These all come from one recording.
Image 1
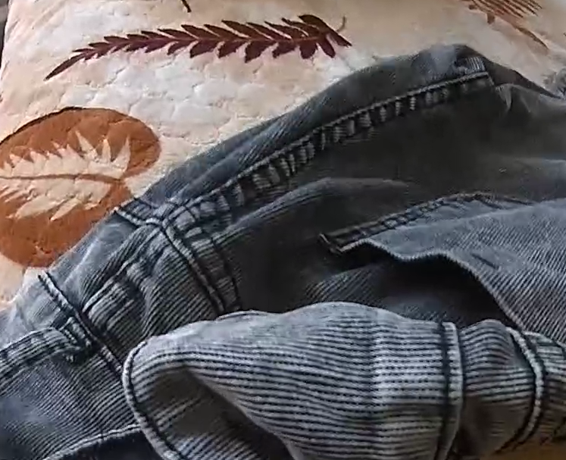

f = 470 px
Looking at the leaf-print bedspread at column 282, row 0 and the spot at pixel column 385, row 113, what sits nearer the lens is the spot at pixel column 385, row 113.
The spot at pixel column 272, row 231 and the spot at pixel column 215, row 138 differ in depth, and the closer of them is the spot at pixel column 272, row 231.
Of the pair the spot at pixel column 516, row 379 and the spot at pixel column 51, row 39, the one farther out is the spot at pixel column 51, row 39.
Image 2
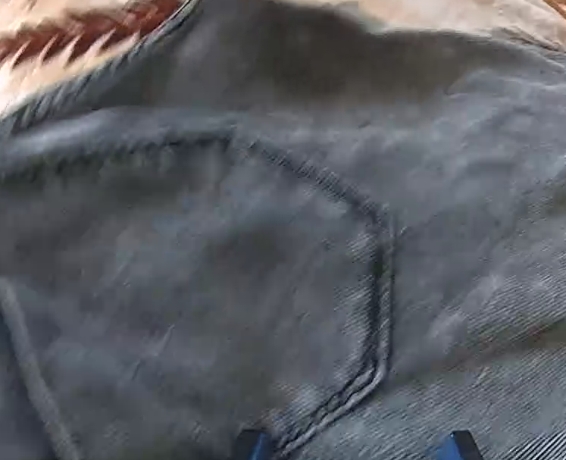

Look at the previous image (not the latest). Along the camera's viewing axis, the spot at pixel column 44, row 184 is 9.6 in out.
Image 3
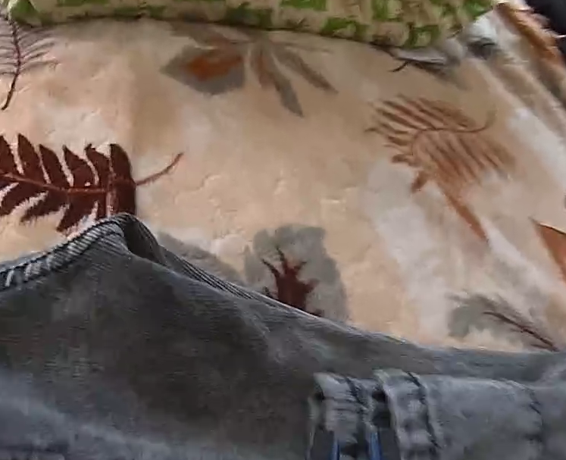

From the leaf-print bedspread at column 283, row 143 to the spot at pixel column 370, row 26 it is 8.3 in.
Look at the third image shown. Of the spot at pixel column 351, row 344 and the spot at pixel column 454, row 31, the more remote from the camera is the spot at pixel column 454, row 31.
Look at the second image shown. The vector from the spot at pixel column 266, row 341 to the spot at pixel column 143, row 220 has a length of 1.9 in.
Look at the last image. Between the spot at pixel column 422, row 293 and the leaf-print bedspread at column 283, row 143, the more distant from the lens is the leaf-print bedspread at column 283, row 143.
